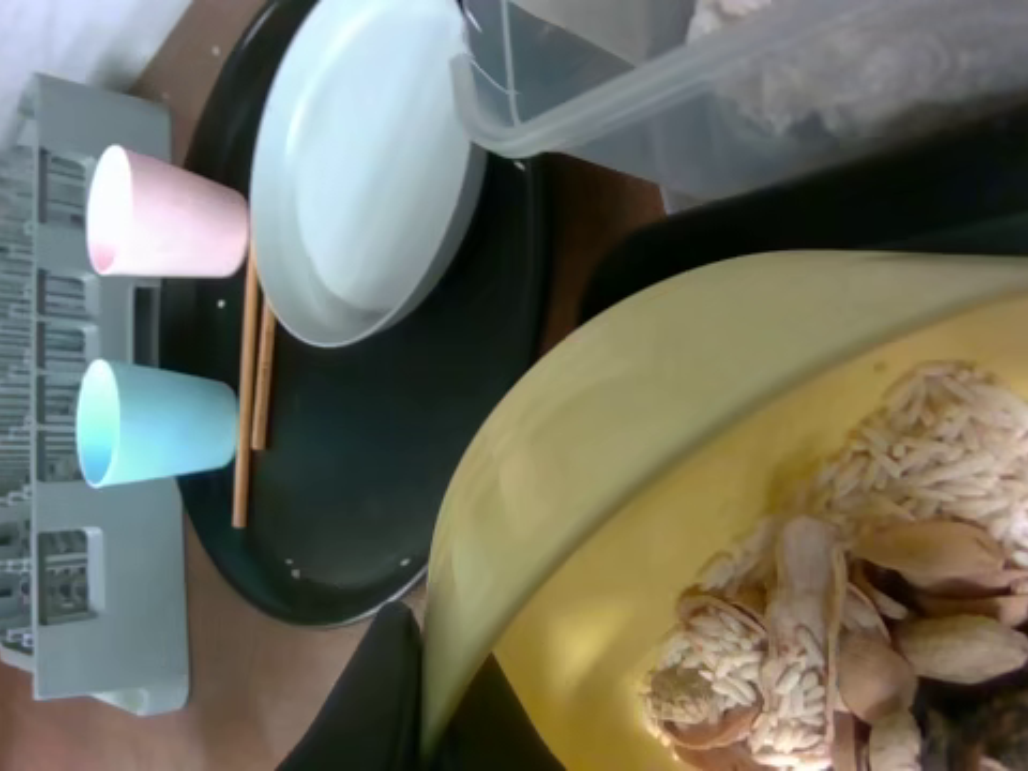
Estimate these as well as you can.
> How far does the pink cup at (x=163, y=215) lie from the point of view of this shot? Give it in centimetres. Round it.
Around 41 centimetres
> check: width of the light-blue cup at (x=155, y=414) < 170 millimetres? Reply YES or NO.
YES
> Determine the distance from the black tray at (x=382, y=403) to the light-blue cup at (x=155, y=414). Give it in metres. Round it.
Around 0.15 metres
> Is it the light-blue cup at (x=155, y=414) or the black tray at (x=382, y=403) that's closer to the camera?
The black tray
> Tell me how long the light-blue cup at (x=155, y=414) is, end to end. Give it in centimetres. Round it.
Around 10 centimetres
